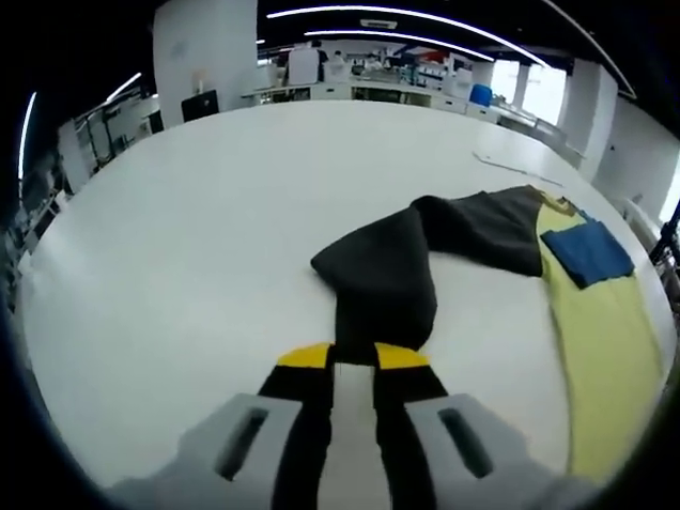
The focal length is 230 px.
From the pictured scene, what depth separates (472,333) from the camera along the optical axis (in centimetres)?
12.8

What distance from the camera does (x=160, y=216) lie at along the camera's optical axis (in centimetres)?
23.2

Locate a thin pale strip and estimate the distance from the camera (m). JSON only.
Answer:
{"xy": [516, 169], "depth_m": 0.349}

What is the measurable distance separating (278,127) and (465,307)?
1.821 ft

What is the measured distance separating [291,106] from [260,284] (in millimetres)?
851

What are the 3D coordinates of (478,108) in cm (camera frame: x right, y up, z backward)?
(141.3, 151.7, -163.1)

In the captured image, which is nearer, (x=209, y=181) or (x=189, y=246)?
(x=189, y=246)

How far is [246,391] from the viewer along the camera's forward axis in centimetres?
10.6

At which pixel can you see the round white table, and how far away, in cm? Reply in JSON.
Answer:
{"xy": [213, 190], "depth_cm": 26.6}

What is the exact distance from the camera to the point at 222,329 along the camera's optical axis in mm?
133

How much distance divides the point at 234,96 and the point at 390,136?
2384mm

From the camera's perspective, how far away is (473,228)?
17.7 cm

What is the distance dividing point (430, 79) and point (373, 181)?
6050mm

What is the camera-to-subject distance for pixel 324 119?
532 mm

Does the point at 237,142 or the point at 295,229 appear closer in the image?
the point at 295,229

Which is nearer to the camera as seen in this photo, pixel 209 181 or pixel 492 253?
pixel 492 253

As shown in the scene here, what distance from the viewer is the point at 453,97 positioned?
1650 millimetres

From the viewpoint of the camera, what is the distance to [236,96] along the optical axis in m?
1.823

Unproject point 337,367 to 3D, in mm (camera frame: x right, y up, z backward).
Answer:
(-2, -67, -123)
